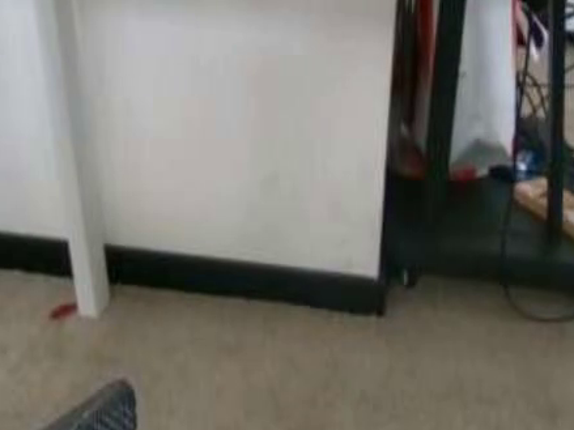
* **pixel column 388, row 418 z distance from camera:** 0.800 metres
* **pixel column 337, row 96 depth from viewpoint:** 0.907 metres
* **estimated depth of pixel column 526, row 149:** 1.321 metres
